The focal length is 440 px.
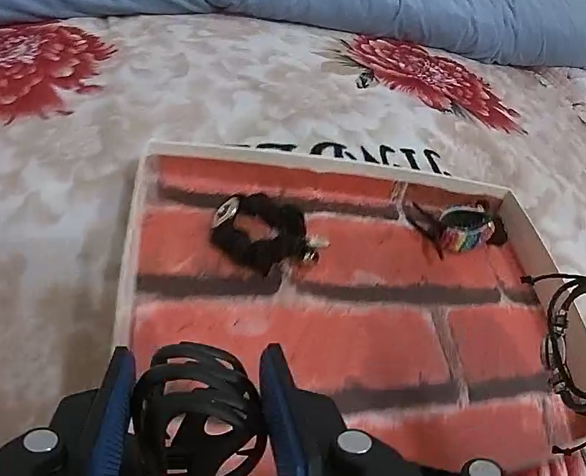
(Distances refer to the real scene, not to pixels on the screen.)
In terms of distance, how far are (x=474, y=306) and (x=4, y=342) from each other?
31.4 cm

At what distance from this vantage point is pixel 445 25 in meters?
0.688

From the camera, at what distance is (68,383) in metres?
0.198

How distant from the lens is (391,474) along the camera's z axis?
0.067 metres

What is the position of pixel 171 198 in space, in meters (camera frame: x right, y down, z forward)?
(-0.086, -0.029, 0.308)

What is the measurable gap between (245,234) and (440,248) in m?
0.161

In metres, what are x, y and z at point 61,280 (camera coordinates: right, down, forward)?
(-0.137, 0.025, 0.239)

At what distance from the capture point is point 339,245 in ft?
1.046

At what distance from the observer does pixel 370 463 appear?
70mm

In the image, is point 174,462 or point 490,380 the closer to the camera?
point 174,462

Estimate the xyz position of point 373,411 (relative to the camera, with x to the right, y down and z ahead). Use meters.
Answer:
(0.048, 0.096, 0.235)

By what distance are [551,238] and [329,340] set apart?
0.960ft

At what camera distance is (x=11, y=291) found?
0.221 metres

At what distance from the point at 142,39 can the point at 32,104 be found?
0.196m

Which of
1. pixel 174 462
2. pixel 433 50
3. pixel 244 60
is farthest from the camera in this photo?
pixel 433 50

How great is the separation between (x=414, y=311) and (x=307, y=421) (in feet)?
0.744

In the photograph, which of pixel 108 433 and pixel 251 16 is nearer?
pixel 108 433

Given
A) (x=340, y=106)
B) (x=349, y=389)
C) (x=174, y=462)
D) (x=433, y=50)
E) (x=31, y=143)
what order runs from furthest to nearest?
(x=433, y=50), (x=340, y=106), (x=31, y=143), (x=349, y=389), (x=174, y=462)

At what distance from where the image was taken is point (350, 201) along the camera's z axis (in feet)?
1.171

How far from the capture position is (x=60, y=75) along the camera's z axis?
1.338 feet

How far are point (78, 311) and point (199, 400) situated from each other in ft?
0.564

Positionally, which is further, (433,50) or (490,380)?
(433,50)

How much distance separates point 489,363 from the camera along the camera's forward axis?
28.1cm
